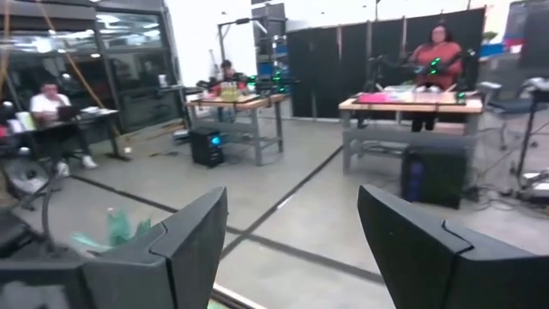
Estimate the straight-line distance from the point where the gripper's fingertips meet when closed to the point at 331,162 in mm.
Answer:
3599

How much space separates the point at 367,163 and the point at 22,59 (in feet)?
15.785

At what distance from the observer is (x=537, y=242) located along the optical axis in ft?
6.325

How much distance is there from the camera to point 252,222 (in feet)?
8.222

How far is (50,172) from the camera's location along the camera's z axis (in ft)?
11.631

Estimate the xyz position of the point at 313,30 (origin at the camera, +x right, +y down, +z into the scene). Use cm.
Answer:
(71.6, -214.7, 492.0)

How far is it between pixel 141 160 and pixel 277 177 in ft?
7.656

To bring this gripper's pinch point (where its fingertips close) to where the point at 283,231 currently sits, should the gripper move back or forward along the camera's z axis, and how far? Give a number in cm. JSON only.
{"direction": "forward", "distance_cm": 223.5}

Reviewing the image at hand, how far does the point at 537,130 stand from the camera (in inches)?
137.32

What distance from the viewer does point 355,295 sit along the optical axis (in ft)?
5.503

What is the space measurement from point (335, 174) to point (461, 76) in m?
1.651

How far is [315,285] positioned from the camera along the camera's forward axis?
1776 mm

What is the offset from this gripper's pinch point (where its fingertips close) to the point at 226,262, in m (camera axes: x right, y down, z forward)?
(-0.359, 0.797, 1.948)

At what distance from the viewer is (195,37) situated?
4875 mm

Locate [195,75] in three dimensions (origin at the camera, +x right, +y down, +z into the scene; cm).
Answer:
(-140.2, -138.0, 500.9)

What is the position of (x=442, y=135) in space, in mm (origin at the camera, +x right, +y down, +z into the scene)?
(1512, -149, 2474)

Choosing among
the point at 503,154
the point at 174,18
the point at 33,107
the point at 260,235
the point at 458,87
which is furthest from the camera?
the point at 174,18

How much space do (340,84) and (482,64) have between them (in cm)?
206.5

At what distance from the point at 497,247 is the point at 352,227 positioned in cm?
240.5

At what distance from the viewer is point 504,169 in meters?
2.800

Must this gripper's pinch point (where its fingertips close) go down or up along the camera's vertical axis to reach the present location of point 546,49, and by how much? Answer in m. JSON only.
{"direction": "up", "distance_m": 0.811}

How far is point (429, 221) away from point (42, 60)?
17.345 feet

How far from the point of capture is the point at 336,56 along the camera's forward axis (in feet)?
15.992

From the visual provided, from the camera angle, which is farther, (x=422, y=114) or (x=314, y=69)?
(x=314, y=69)

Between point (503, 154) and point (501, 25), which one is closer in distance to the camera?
point (503, 154)

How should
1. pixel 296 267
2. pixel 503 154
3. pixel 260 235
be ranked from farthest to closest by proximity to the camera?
pixel 503 154
pixel 260 235
pixel 296 267

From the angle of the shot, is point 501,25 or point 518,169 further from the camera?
point 501,25
